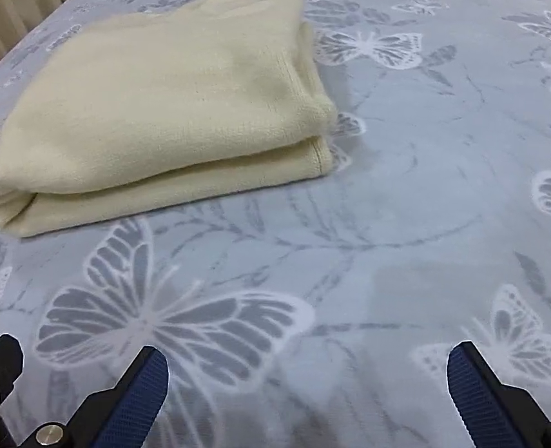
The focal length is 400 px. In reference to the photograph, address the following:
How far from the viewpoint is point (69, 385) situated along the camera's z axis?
0.180 meters

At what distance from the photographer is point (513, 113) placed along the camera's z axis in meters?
0.257

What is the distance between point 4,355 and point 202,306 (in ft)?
0.336

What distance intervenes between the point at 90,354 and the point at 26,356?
0.166 ft

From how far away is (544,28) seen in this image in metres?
0.355

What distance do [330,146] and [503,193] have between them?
115 millimetres

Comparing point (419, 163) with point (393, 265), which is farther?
point (419, 163)

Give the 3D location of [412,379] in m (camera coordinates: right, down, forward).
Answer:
(0.059, 0.068, 0.157)

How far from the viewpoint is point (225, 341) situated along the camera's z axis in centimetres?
18.4

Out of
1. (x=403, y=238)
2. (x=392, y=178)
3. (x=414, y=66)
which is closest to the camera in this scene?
(x=403, y=238)

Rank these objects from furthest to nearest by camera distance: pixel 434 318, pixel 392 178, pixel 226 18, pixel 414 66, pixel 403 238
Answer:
pixel 414 66 > pixel 226 18 > pixel 392 178 > pixel 403 238 > pixel 434 318

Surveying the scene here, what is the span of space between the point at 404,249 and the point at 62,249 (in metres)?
0.216

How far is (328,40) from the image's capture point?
0.370 metres

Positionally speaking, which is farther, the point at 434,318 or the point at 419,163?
the point at 419,163

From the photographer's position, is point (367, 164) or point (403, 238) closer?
point (403, 238)

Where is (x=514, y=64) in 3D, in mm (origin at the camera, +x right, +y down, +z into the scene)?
(218, -153, 303)

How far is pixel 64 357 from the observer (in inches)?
7.53

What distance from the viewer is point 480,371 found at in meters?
0.090

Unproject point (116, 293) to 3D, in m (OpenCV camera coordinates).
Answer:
(-0.091, 0.038, 0.212)

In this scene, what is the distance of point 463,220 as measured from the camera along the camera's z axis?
0.670 feet

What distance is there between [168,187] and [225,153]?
0.045 meters

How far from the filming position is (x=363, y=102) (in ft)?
0.943

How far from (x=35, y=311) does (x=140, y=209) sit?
9.5 centimetres
